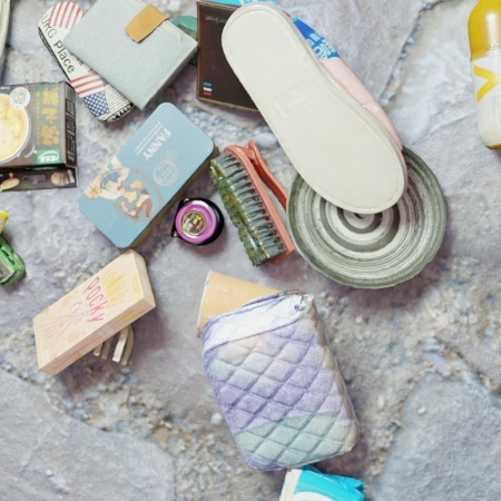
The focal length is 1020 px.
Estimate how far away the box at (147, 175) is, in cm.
120.6
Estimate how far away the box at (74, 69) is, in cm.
124.6
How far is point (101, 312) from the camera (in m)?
1.182
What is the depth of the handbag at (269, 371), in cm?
111.3
